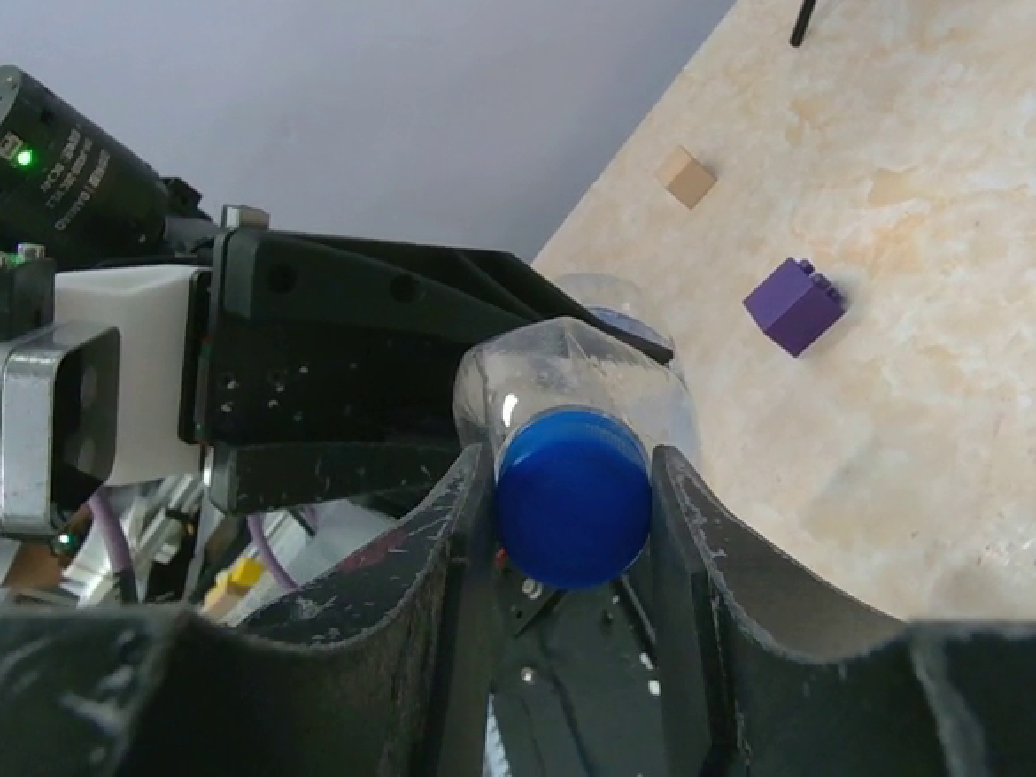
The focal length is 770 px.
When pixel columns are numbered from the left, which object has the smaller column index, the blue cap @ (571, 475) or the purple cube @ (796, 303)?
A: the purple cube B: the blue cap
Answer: B: the blue cap
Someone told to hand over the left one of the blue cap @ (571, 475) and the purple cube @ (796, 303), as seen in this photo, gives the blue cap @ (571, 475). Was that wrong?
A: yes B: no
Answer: B: no
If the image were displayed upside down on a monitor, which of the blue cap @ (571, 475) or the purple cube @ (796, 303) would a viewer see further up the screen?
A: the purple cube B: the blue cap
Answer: B: the blue cap
